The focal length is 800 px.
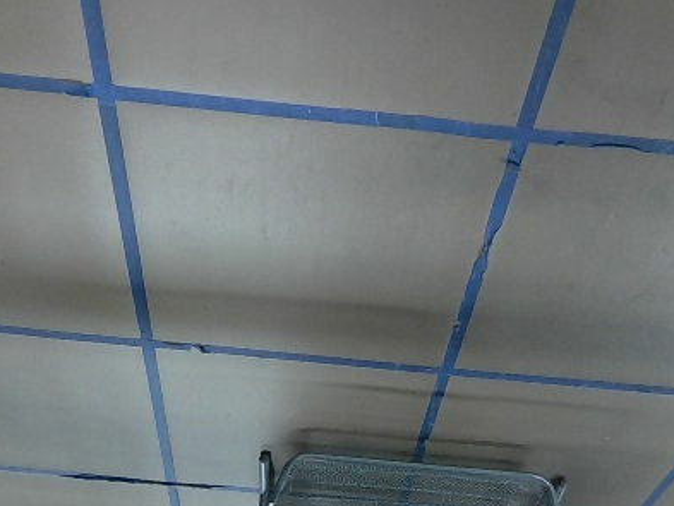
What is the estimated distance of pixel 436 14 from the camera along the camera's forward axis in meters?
0.414

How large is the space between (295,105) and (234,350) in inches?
9.65

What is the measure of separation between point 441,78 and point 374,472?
42.1cm

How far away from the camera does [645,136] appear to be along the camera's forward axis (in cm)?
46.2

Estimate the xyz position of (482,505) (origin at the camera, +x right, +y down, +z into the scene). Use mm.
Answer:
(142, 245, 762)

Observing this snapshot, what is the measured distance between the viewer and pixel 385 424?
2.306 feet

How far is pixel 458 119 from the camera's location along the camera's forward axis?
18.09 inches

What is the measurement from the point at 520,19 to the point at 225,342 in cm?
33.7

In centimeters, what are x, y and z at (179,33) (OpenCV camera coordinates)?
(-8.4, -11.6, 42.9)

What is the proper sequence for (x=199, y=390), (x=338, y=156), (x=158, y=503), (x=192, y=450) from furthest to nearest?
(x=158, y=503) > (x=192, y=450) > (x=199, y=390) > (x=338, y=156)

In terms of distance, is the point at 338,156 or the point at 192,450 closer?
the point at 338,156

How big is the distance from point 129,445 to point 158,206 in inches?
12.85

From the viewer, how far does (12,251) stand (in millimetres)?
561

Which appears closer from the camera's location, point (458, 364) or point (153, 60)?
point (153, 60)

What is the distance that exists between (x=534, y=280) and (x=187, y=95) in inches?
10.45

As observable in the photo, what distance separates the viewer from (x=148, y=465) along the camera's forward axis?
781 mm

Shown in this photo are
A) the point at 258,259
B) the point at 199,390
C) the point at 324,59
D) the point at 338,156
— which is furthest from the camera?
the point at 199,390

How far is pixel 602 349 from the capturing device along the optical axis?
0.607 metres

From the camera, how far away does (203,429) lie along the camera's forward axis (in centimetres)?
72.5

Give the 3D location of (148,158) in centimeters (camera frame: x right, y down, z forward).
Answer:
(-11.6, -5.8, 49.3)

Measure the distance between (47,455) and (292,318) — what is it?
345mm

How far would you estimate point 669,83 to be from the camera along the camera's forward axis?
0.435 m

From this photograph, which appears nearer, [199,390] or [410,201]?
[410,201]
